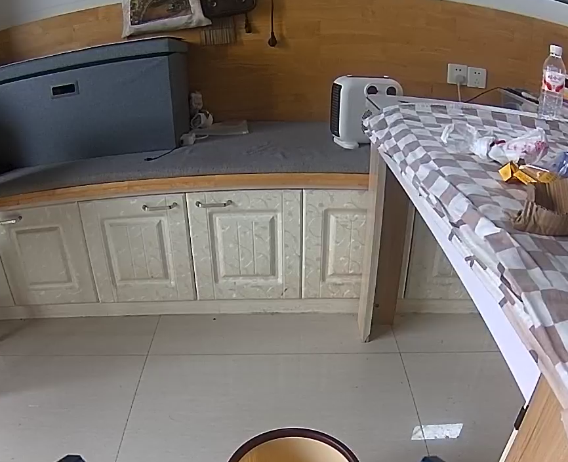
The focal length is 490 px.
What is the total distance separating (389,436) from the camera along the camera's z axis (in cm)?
114.7

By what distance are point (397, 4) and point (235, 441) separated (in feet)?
5.430

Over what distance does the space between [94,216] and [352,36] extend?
3.807 feet

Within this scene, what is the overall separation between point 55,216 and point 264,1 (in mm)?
1091

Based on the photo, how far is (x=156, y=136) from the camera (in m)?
1.575

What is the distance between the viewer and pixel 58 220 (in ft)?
4.811

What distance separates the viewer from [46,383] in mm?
1321

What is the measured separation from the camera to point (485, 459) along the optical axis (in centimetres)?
106.5

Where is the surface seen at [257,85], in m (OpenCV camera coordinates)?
(-0.096, -0.577, 1.872)

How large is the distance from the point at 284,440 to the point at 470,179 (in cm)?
56.5

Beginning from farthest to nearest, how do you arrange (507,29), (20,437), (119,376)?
(507,29), (119,376), (20,437)

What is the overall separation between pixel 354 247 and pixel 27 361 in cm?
113.1

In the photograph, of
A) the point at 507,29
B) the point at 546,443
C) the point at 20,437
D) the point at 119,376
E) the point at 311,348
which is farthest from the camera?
the point at 507,29

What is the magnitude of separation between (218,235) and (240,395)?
498mm

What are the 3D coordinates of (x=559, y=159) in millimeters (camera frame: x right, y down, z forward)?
(390, -122, 622)

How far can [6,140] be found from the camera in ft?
5.036

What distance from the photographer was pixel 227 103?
6.213 feet

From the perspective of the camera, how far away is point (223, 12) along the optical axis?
1683mm

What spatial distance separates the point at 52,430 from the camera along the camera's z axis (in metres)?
1.142

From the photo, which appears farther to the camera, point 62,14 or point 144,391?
point 62,14

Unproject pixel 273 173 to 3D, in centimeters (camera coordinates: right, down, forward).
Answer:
(-2.9, -16.5, 140.1)

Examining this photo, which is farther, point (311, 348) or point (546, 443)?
point (311, 348)
